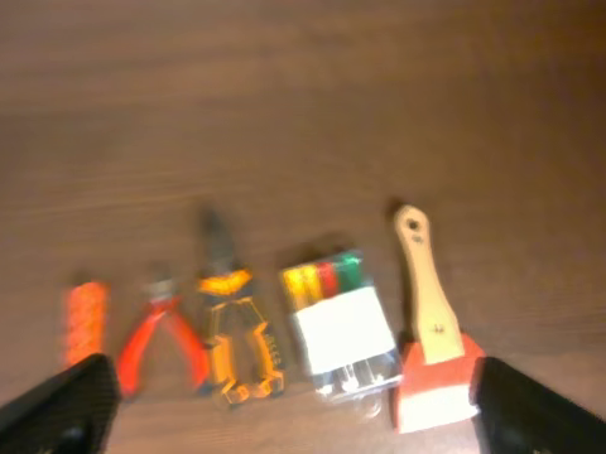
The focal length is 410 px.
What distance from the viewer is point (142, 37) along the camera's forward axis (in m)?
0.393

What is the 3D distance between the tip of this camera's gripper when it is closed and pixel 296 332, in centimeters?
26.0

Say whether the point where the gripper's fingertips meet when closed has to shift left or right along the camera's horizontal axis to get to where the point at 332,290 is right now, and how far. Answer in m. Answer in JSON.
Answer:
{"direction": "right", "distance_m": 0.028}

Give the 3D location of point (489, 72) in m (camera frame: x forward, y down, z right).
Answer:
(0.416, -0.156, 0.187)

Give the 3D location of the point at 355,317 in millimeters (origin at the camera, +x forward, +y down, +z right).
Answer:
(322, 70, 41)

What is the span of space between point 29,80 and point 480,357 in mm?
477

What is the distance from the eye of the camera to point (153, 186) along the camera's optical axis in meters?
0.364

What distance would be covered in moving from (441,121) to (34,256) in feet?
1.283

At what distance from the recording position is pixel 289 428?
33.3 cm

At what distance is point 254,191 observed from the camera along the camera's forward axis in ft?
1.217

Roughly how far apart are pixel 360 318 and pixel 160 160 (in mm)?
224

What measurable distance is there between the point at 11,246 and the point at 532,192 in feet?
1.555

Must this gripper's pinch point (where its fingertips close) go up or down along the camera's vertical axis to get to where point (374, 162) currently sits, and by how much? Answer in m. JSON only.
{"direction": "up", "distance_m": 0.095}

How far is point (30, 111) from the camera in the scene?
1.211 ft

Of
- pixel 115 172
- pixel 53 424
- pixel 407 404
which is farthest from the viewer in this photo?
pixel 115 172

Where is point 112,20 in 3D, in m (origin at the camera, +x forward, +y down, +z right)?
(0.394, -0.204, -0.188)

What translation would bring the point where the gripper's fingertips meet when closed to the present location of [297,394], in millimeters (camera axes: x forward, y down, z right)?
(244, 104, -1)

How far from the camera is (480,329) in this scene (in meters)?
0.363

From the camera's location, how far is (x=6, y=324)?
1.085 ft

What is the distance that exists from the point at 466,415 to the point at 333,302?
0.148 meters

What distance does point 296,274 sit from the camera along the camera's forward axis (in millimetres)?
344

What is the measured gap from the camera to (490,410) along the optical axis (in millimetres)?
87

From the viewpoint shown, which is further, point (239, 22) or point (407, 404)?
point (239, 22)

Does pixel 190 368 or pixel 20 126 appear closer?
pixel 190 368

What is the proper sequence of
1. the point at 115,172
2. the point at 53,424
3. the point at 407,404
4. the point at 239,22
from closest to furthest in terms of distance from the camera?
the point at 53,424 → the point at 407,404 → the point at 115,172 → the point at 239,22

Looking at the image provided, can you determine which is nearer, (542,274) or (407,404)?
(407,404)

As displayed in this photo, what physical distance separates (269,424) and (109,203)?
0.234m
